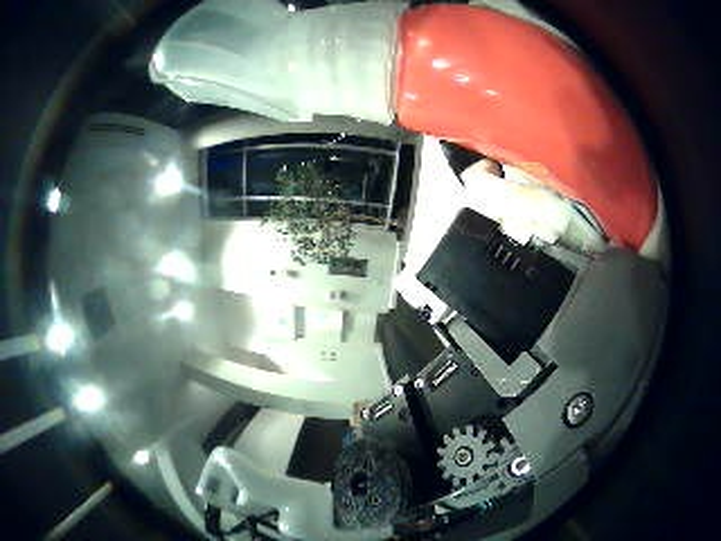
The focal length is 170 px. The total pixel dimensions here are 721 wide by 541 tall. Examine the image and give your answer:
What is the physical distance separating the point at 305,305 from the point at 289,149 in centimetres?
311.7

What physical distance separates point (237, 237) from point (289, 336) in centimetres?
236.9

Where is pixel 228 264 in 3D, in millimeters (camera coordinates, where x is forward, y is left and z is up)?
(3053, 2657, 21)

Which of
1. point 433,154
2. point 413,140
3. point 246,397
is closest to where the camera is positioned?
point 433,154

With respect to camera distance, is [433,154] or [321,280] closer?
[433,154]

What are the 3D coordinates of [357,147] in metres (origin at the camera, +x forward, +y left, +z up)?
(2.642, -0.021, 2.090)

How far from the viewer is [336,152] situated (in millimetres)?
2852

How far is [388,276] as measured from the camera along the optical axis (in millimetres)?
3511

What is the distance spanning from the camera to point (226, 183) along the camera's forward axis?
9.132 feet

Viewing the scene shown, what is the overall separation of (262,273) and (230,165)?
2.391 metres

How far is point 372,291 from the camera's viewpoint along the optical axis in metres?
3.513

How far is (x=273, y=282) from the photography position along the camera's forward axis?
3233mm

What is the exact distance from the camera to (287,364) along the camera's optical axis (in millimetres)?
3498

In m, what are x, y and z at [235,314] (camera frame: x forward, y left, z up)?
(3.266, 2.713, -1.095)

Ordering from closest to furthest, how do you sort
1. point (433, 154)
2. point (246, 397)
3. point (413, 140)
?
point (433, 154) < point (413, 140) < point (246, 397)

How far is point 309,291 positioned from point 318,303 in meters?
0.301

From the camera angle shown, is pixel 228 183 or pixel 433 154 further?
pixel 228 183

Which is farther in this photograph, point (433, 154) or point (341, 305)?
point (341, 305)

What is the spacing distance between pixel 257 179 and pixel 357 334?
12.645ft

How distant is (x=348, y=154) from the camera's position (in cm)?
287.7

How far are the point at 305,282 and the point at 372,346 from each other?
6.802 ft

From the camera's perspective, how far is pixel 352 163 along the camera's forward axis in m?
2.940

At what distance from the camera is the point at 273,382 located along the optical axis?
281.7 cm
